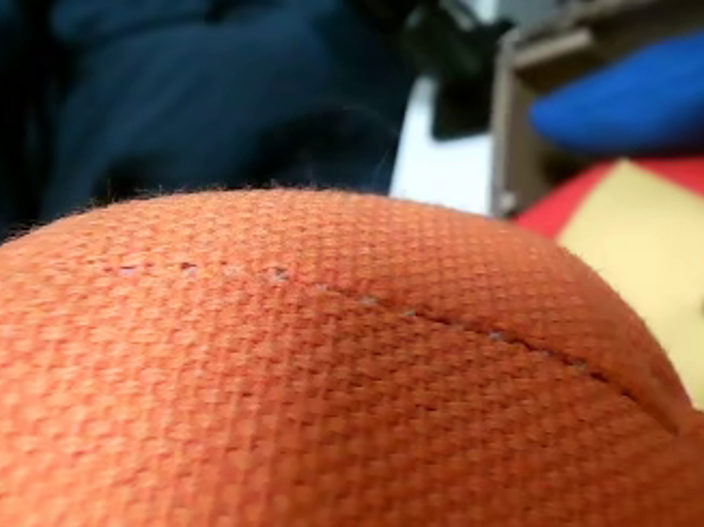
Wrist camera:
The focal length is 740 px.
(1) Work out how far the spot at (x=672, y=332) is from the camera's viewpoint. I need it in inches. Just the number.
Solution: 7.8
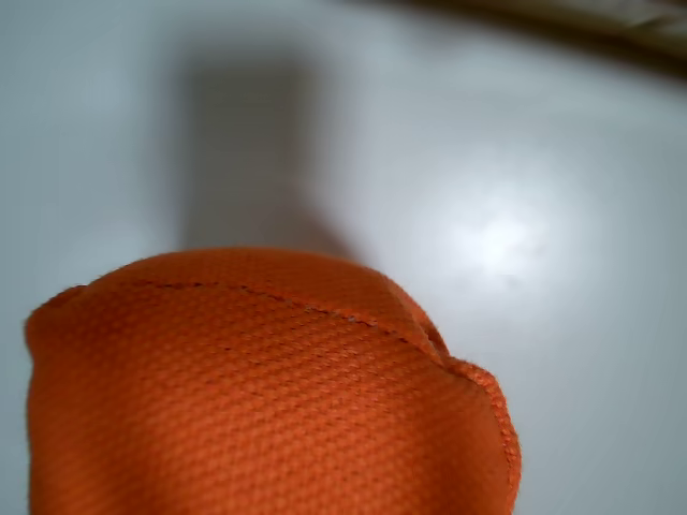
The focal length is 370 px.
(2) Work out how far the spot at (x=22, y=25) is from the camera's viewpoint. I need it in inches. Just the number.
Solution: 5.1
